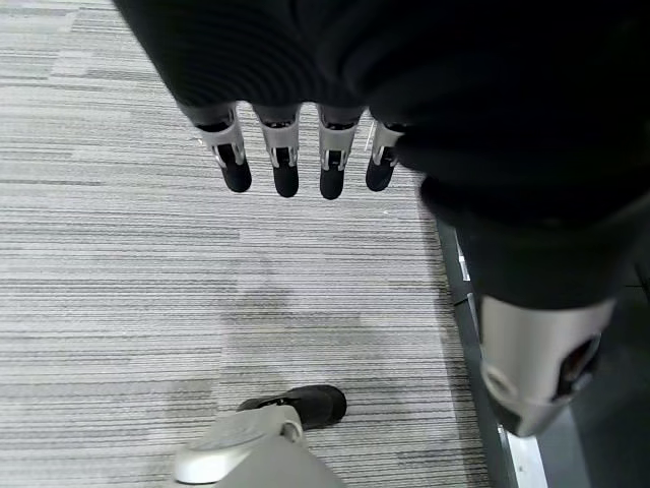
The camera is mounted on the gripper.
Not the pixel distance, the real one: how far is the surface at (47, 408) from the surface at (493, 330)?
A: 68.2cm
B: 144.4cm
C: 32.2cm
A
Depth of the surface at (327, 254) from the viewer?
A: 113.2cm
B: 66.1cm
B
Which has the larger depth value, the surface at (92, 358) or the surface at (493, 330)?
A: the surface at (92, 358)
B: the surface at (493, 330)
A
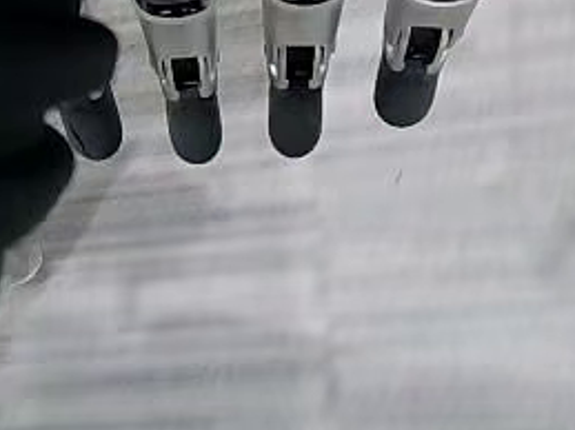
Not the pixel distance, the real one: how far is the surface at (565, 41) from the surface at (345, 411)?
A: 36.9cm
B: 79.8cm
A
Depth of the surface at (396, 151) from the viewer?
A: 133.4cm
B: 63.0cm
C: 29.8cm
B
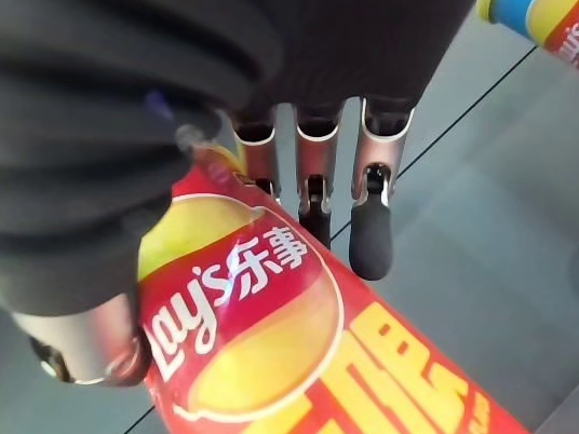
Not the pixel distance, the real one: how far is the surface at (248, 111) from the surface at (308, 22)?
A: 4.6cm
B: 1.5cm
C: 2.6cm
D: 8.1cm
A
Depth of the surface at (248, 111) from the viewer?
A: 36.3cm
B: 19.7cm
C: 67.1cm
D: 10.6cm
D
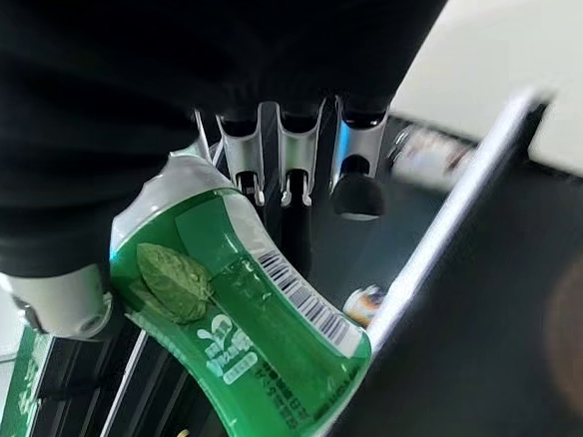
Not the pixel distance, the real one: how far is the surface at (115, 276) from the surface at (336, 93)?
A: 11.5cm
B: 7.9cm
B
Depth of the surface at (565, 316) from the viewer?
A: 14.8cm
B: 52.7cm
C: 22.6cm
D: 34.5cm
B
